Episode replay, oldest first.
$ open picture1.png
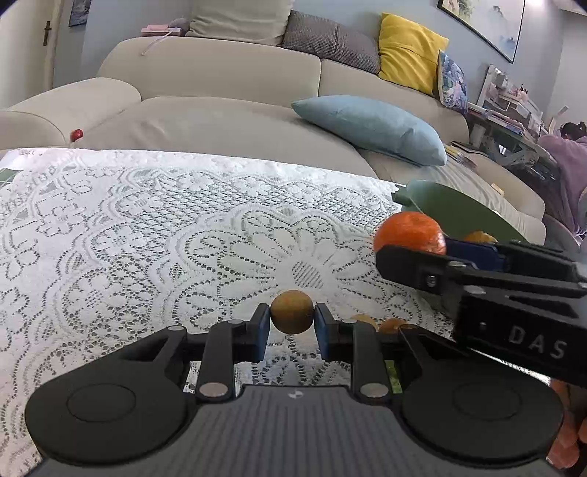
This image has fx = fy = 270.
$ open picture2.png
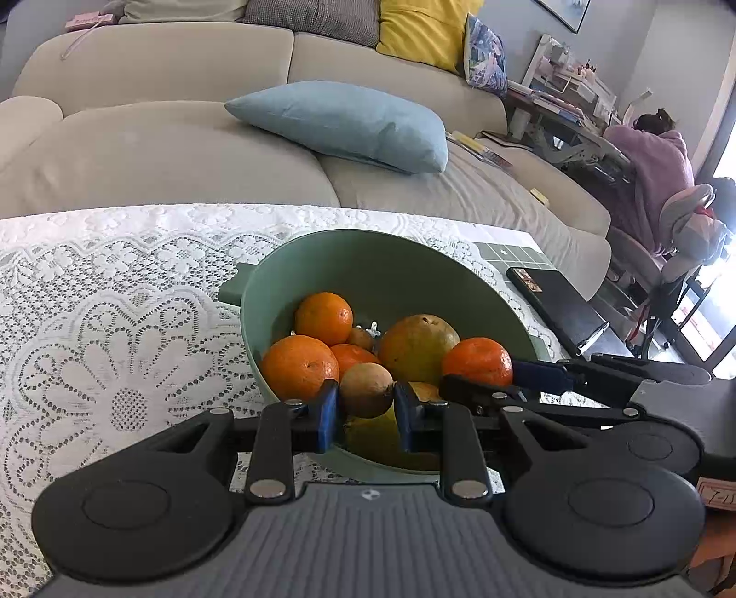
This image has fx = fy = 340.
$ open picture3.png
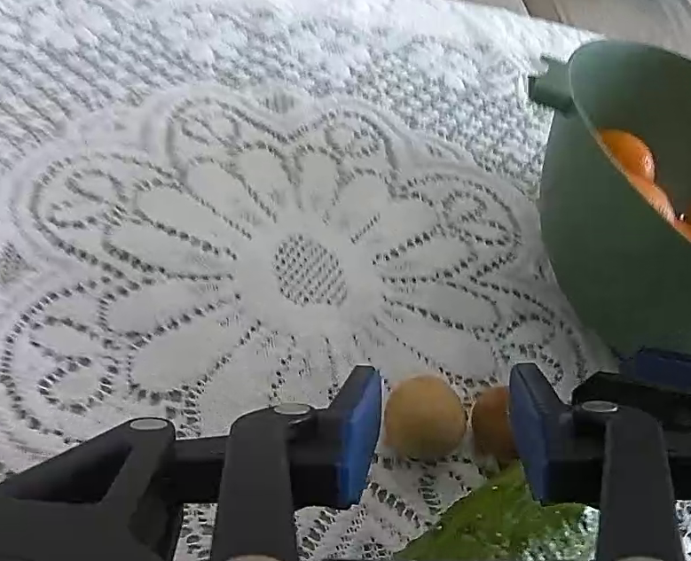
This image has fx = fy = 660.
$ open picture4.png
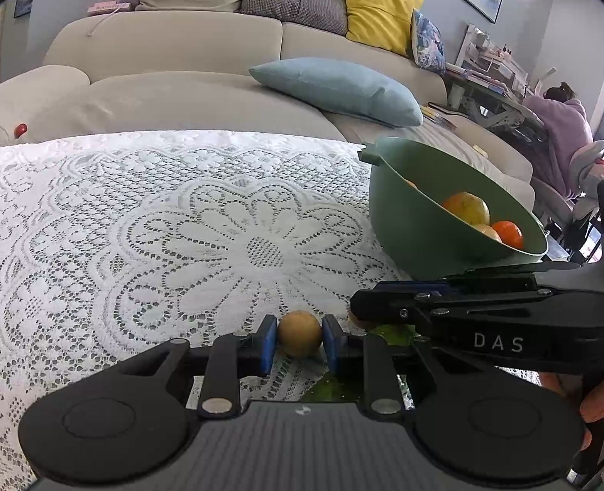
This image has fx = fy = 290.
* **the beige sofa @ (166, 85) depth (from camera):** 56 cm
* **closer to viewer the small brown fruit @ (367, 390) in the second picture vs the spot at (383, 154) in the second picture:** the small brown fruit @ (367, 390) in the second picture
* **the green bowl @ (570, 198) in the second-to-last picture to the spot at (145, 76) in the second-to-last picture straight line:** 21 cm
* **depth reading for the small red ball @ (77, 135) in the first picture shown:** 45 cm
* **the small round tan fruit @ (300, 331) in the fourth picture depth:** 14 cm
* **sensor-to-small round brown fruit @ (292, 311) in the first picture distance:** 14 cm
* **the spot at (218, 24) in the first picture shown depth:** 86 cm
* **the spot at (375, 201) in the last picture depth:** 24 cm
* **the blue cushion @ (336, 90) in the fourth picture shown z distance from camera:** 64 cm
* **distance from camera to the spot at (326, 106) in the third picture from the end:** 57 cm
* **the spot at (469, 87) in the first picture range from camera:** 131 cm
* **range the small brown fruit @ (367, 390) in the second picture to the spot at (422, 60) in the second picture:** 134 cm
